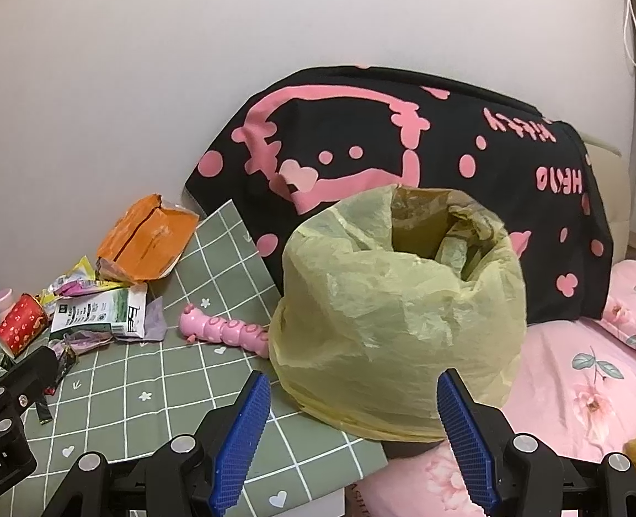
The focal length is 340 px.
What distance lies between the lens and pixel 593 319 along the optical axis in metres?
0.70

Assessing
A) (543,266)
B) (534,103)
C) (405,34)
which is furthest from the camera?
(534,103)

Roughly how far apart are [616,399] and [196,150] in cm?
85.1

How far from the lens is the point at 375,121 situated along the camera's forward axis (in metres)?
0.49

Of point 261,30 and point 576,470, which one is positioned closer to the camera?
point 576,470

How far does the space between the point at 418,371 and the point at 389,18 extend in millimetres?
649

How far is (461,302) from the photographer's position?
21.4 centimetres

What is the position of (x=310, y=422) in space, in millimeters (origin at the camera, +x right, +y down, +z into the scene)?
(-9, 142, 272)

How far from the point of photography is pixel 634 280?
0.81 metres

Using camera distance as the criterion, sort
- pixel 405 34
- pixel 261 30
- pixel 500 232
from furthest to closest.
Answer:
pixel 405 34, pixel 261 30, pixel 500 232

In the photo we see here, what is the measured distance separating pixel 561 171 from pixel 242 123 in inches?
29.08

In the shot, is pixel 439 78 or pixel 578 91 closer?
pixel 439 78

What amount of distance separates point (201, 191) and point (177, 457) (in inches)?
19.74

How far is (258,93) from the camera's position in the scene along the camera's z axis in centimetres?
49.3

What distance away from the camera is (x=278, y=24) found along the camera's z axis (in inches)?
18.91

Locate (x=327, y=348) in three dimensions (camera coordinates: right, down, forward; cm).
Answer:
(0.7, 6.6, 24.4)

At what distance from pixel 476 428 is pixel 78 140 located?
0.60m

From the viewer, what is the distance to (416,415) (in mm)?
232

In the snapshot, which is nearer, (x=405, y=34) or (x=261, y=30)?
(x=261, y=30)

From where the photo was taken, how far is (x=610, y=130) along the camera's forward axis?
40.15 inches

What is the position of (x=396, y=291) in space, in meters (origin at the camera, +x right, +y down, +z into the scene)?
(0.052, 0.021, 0.222)

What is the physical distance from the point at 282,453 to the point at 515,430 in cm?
34.3

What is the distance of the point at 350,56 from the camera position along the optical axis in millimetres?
548
